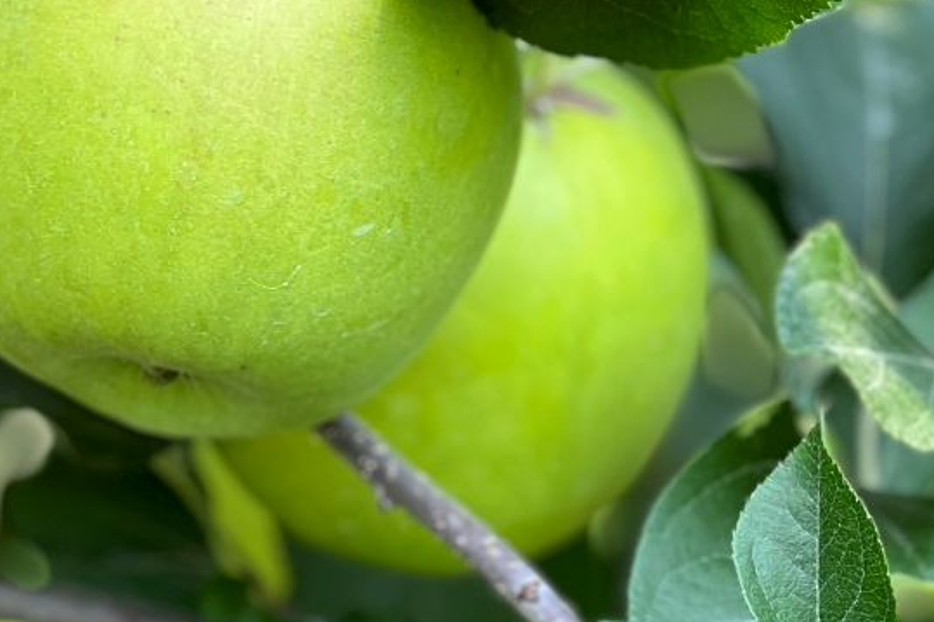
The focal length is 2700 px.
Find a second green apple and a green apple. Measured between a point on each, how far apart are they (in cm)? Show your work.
Second green apple: pixel (532, 342), depth ≈ 37.0 cm
Green apple: pixel (210, 148), depth ≈ 30.0 cm
Gap across the image ≈ 5.2 cm
Depth gap = 37.0 - 30.0 = 7.0 cm
Total distance = √(gap across the image² + depth gap²) = √(5.2² + 7.0²) = 8.7 cm
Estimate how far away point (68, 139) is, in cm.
30.4
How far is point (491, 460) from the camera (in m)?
0.376
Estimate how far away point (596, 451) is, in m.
0.386
